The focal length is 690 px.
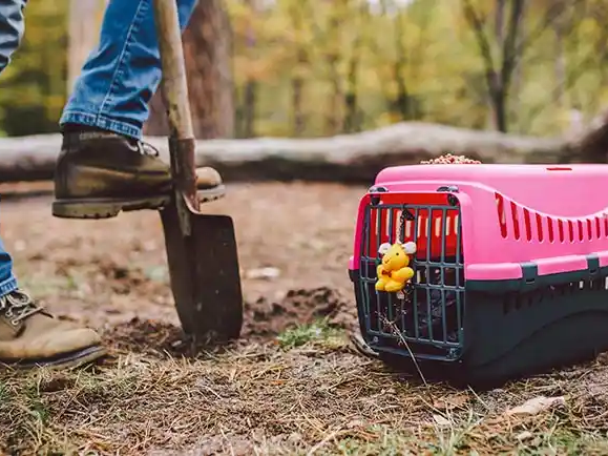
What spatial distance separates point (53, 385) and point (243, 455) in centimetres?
58

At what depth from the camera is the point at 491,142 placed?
593 cm

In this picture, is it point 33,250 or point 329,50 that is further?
point 329,50

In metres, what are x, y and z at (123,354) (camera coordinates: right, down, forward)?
(-0.47, 0.33, 1.81)

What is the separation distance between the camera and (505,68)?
26.4ft

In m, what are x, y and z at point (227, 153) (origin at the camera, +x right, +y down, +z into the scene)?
(-0.60, -0.58, 5.48)

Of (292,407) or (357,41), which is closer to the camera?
(292,407)

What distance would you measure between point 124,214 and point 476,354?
397 centimetres

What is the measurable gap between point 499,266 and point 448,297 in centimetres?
17

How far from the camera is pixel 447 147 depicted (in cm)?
567

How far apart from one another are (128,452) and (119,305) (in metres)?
1.35

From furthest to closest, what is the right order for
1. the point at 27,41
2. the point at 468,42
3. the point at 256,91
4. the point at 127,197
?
the point at 256,91, the point at 27,41, the point at 468,42, the point at 127,197

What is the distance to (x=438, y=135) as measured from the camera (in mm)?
5737

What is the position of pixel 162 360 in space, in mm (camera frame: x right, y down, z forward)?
(-354, 333, 1753)

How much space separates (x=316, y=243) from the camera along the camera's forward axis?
12.3 feet

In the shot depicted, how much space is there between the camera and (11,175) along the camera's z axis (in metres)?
5.18

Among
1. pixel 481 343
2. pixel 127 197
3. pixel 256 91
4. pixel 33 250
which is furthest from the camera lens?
pixel 256 91

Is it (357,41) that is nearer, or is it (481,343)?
(481,343)

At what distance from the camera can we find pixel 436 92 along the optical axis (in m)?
11.8

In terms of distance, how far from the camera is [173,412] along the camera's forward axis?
1.39m

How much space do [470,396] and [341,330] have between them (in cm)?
61

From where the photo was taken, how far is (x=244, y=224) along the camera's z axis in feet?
14.1

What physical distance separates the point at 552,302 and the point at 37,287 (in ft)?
6.68
